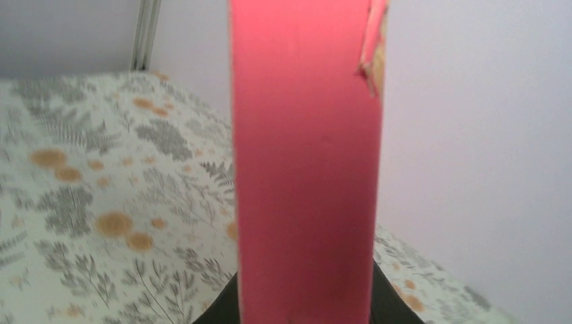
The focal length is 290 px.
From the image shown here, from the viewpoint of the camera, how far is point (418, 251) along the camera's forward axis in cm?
61.4

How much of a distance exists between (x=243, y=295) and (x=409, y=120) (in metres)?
0.542

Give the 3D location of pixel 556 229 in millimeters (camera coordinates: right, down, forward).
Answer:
(462, 110, 492)

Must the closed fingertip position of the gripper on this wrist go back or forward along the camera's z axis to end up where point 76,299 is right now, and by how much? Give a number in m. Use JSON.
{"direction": "forward", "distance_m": 0.192}

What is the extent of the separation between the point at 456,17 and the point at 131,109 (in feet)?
1.973

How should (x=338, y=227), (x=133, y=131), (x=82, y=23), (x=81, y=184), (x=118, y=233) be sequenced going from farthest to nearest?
(x=82, y=23)
(x=133, y=131)
(x=81, y=184)
(x=118, y=233)
(x=338, y=227)

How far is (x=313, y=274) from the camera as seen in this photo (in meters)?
0.061

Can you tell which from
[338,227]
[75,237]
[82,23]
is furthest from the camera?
[82,23]

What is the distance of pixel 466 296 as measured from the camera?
564mm

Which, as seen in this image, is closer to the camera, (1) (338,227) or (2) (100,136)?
(1) (338,227)

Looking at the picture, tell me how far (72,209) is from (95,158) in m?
0.105

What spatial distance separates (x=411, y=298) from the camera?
49.2 centimetres

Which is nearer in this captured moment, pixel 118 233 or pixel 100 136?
pixel 118 233

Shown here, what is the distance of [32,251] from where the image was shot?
30.4 cm

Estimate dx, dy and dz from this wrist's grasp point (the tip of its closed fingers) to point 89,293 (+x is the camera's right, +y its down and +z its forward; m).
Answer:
(-0.206, 0.099, 0.200)

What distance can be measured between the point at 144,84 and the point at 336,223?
72.7 centimetres

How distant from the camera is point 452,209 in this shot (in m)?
0.557

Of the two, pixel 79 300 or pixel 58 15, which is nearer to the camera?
pixel 79 300

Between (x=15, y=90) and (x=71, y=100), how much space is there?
0.074 metres

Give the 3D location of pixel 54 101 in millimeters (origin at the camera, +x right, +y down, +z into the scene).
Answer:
(-402, -109, 495)

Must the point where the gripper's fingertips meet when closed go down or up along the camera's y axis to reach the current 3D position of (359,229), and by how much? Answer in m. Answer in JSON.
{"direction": "up", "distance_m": 0.020}

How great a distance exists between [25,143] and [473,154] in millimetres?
706

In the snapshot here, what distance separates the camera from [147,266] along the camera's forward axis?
343 millimetres

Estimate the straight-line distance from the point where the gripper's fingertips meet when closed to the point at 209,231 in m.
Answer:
0.354

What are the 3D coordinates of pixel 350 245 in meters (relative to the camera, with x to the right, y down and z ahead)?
(0.013, 0.017, 0.062)

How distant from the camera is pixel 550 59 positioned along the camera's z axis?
42.3cm

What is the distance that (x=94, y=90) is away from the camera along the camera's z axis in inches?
22.40
